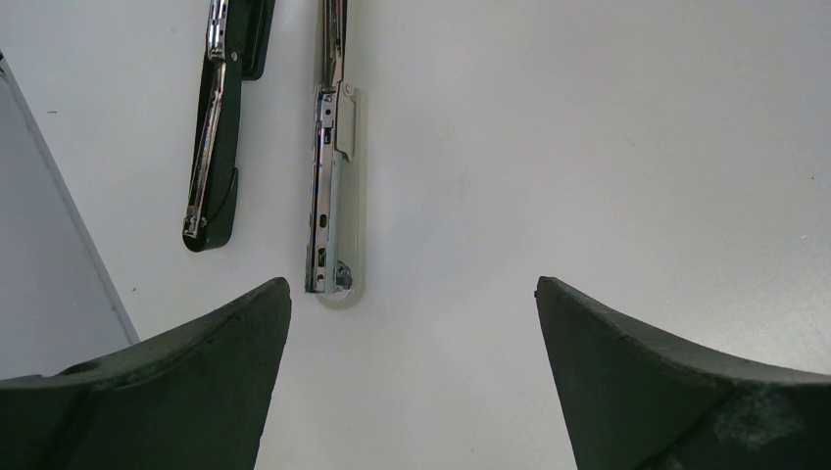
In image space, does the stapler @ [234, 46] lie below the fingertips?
no
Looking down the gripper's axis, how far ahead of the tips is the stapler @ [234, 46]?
8.4 in
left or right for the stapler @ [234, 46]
left
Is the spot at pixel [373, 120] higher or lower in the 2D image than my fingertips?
higher
